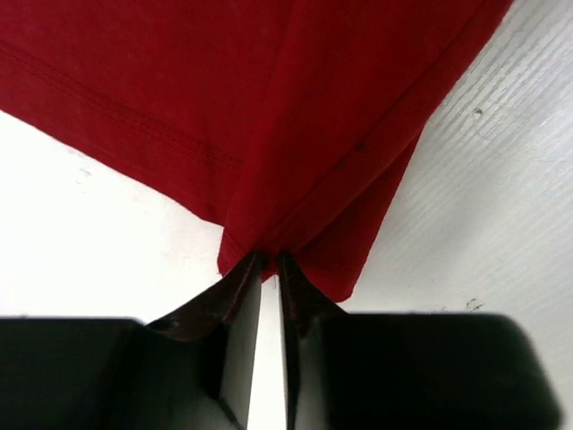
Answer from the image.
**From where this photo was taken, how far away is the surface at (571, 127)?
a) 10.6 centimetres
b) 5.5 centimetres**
a)

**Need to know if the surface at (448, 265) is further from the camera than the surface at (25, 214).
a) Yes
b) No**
b)

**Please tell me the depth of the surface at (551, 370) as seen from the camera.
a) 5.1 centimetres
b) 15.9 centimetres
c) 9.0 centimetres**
b)

